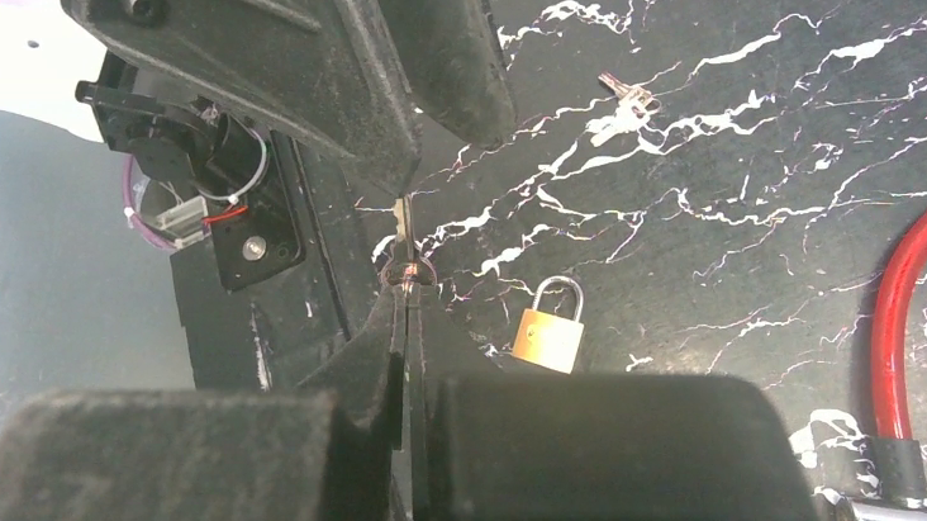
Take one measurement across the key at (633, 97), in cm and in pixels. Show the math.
Actual size ≈ 4.6 cm
Opposite edges: (601, 74), (655, 112)
Apparent size = √((655 - 601)² + (112 - 74)²) = 66 px
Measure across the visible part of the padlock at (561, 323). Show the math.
Actual size ≈ 3.5 cm
Opposite edges: (525, 312), (583, 330)
Apparent size = √((583 - 525)² + (330 - 312)²) = 61 px
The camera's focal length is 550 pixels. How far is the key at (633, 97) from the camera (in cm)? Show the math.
Distance from the camera = focal length × actual size / apparent size = 550 × 4.6 / 66 = 38.3 cm
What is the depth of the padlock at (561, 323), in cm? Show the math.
Distance from the camera = focal length × actual size / apparent size = 550 × 3.5 / 61 = 31.6 cm
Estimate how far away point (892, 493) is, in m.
0.257
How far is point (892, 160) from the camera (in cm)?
31.6
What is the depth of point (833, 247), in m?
0.309
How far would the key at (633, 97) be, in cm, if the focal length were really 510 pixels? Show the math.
Distance from the camera = focal length × actual size / apparent size = 510 × 4.6 / 66 = 35.5 cm
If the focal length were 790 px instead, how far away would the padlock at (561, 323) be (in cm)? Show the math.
Distance from the camera = focal length × actual size / apparent size = 790 × 3.5 / 61 = 45.3 cm
